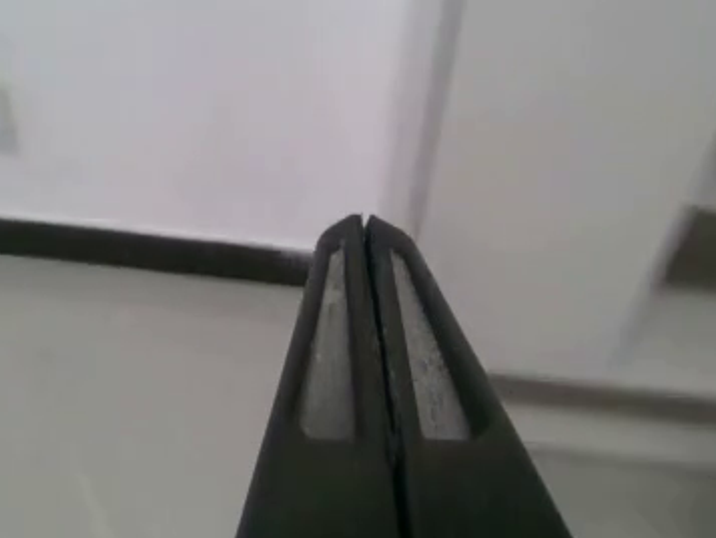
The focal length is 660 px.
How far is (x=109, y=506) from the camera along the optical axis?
0.71m

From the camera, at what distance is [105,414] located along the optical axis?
31.34 inches

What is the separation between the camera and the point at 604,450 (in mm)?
851

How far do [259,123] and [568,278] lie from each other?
429 mm

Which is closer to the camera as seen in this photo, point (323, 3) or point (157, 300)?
point (323, 3)

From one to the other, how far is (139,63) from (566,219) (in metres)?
0.54

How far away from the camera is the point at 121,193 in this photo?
90.6 cm

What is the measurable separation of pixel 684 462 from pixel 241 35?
0.77m

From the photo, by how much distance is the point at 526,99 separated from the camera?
0.54 m

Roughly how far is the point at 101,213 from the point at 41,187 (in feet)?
0.30

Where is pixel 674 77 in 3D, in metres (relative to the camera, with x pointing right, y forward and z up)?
(0.246, 0.526, 0.150)

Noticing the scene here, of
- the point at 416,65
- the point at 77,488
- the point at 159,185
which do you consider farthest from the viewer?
the point at 159,185

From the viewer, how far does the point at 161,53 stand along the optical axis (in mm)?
784

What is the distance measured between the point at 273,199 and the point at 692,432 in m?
0.63

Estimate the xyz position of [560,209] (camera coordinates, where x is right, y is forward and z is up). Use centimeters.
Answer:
(18.1, 60.4, 5.4)

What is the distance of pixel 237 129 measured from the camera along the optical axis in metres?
0.84

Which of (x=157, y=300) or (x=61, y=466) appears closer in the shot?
(x=61, y=466)

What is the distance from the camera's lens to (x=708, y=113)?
1.786 feet

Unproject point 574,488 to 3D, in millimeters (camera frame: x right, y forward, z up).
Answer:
(260, 809, -266)

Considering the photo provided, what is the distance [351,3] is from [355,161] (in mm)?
203

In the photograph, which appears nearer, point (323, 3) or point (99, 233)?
point (323, 3)

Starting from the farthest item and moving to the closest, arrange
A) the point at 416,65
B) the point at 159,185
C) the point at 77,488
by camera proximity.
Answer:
1. the point at 159,185
2. the point at 77,488
3. the point at 416,65

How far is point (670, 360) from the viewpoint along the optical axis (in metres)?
0.79
